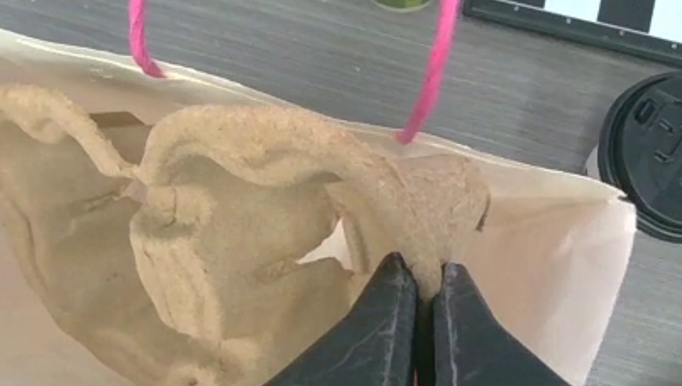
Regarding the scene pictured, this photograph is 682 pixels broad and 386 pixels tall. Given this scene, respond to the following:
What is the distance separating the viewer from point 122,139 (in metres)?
0.227

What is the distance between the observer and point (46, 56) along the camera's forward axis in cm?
23.4

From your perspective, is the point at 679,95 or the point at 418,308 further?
the point at 679,95

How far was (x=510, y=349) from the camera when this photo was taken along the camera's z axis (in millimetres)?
96

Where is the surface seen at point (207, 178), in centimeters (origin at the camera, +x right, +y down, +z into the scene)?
(-3.2, -0.4, 18.6)

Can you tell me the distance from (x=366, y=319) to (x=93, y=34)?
458 mm

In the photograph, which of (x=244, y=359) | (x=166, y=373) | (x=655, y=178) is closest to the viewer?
(x=244, y=359)

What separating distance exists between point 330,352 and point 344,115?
0.402m

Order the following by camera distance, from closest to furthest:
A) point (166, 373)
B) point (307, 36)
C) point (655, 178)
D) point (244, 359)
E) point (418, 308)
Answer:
1. point (418, 308)
2. point (244, 359)
3. point (166, 373)
4. point (655, 178)
5. point (307, 36)

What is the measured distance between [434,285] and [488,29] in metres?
0.391

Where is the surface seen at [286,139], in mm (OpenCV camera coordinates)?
(-10, -11, 148)

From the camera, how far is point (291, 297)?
0.650ft

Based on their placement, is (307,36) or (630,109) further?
(307,36)

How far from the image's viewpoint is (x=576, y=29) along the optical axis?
1.524ft

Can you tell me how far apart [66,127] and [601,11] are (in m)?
0.365

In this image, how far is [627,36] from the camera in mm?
460

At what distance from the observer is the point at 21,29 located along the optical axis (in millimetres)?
523

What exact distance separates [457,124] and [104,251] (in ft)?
0.947

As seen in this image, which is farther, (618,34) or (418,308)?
(618,34)

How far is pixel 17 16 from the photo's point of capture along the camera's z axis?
0.525 metres

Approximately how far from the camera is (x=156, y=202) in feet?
0.628

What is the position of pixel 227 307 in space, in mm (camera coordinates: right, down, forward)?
(-28, 29, 195)

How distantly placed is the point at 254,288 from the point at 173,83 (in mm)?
67
